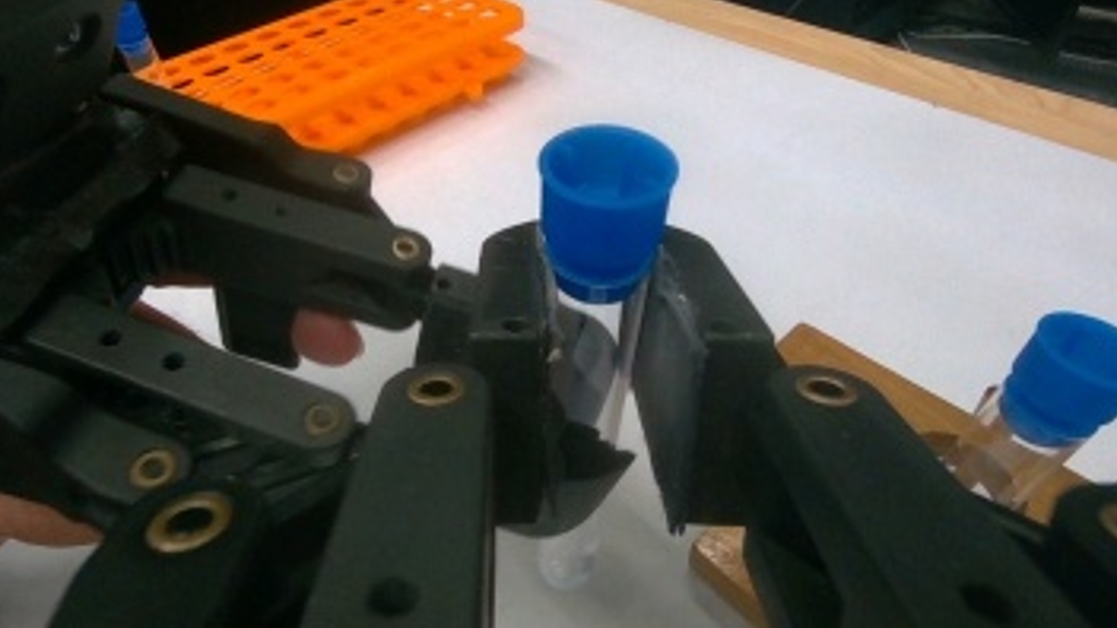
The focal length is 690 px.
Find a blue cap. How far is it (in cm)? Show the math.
Location: (1086, 366)
Edge pixels: (1038, 443), (1112, 328)
Span in the image = √((1112 - 1038)² + (443 - 328)²) = 137 px
Physical span ≈ 2.2 cm
Distance = focal length × physical span / span in the image = 690 × 2.2 / 137 = 11.1 cm
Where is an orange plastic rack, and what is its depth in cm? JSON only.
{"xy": [344, 71], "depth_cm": 39.3}
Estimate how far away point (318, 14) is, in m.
0.47
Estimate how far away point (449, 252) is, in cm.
33.5
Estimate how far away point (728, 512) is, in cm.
8.3
